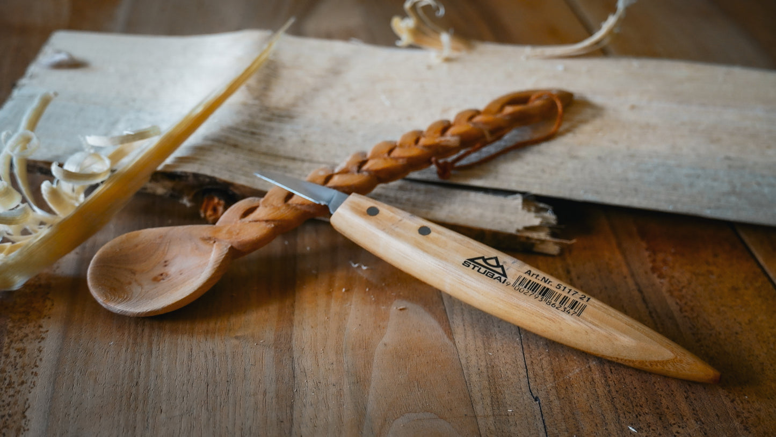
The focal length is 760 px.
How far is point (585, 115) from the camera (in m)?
0.330
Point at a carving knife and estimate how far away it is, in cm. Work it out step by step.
Pixel: (497, 281)
Opposite edges: (255, 173), (715, 381)
Size in pixels = sqrt((715 - 255)^2 + (381 - 173)^2) = 505 px
True size ≈ 16.0 cm
Depth = focal length * true size / size in pixels = 760 * 16.0 / 505 = 24.1 cm
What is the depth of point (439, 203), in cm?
29.3
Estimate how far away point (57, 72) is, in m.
0.337
